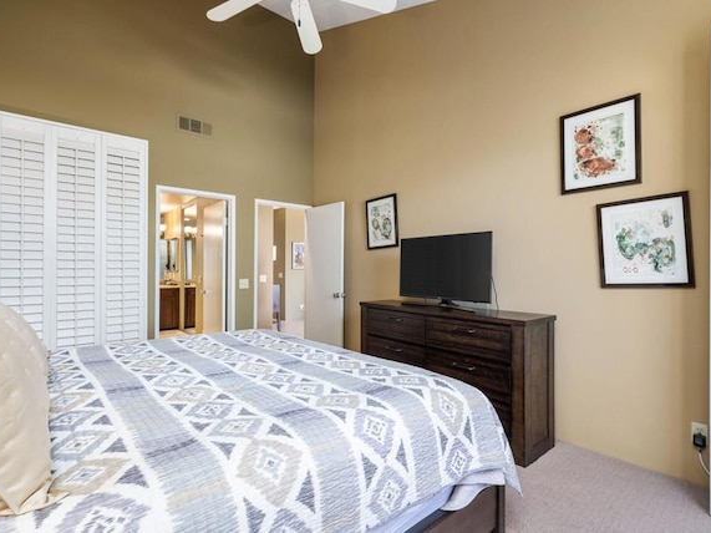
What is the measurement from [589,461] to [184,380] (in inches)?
101

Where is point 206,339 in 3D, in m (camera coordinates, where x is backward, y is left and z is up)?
(-2.44, 0.96, -0.47)

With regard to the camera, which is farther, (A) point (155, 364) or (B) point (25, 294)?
(B) point (25, 294)

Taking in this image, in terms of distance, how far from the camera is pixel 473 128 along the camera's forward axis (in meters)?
3.39

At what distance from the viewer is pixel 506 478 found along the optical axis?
159 centimetres

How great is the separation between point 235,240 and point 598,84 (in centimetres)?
361

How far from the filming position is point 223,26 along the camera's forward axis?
4236mm

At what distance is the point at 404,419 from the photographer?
1331 mm

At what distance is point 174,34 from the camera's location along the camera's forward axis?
390cm

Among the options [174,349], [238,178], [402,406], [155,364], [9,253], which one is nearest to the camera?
[402,406]

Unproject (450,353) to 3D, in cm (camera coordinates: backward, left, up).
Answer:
(-293, -71, -65)

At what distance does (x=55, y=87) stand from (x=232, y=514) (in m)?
3.92

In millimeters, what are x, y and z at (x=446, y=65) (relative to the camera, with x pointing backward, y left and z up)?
(-3607, -842, 1874)

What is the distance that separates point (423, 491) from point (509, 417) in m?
1.53

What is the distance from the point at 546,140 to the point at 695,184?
968mm

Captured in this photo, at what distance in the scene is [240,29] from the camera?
4.36m

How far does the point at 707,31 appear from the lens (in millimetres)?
2259

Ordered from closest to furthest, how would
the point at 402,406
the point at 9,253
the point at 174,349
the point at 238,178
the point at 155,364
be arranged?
the point at 402,406 → the point at 155,364 → the point at 174,349 → the point at 9,253 → the point at 238,178

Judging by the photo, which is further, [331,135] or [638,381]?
[331,135]

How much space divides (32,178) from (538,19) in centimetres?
412

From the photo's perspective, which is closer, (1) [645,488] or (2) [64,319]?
(1) [645,488]

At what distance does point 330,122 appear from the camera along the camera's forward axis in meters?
4.89

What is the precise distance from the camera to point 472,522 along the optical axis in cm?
155
